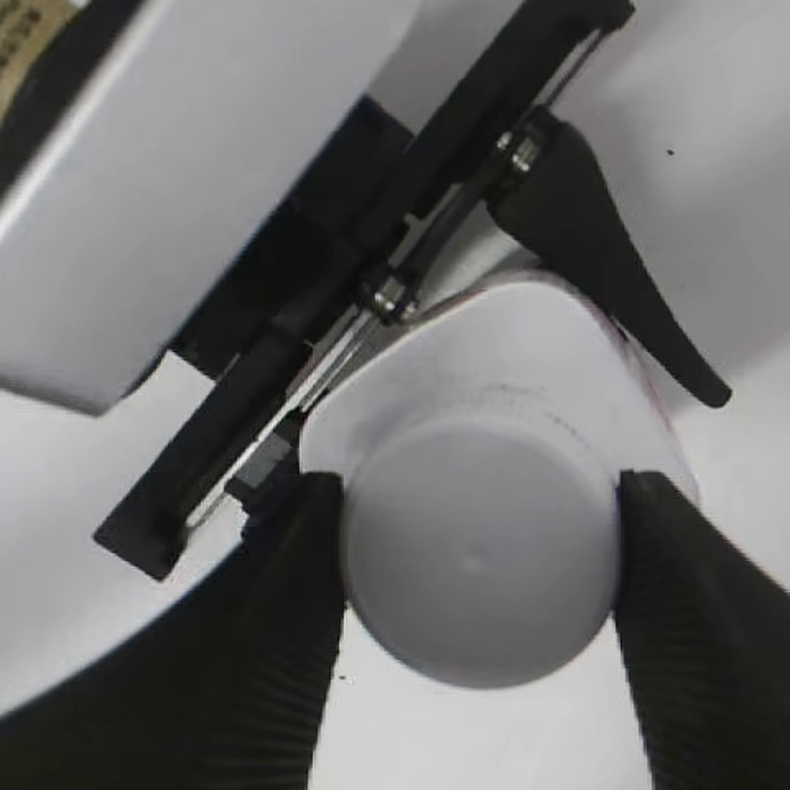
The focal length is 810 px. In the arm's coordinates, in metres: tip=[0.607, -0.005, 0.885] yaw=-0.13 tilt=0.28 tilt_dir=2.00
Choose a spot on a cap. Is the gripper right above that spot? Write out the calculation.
Cap: pixel (474, 568)
Where the gripper would land: (483, 533)
Gap right in the picture ≈ 0.001 m
Gap up in the picture ≈ 0.002 m
Picture right, in the arm's axes = (cos(yaw), sin(yaw)) = (cos(-0.13), sin(-0.13)) = (0.992, -0.130)
Picture up, in the arm's axes = (-sin(yaw), cos(yaw)) = (0.130, 0.992)
Move = gap right * picture right + gap up * picture up = 0.001 * (0.992, -0.130) + 0.002 * (0.130, 0.992) = (0.001, 0.002) m
New position = tip + move = (0.607, -0.005) + (0.001, 0.002) = (0.608, -0.003) m
Distance to move = sqrt(0.001^2 + 0.002^2) = 0.002 m
Lined up (within 0.02 m)? 0.002 < 0.02, so yes
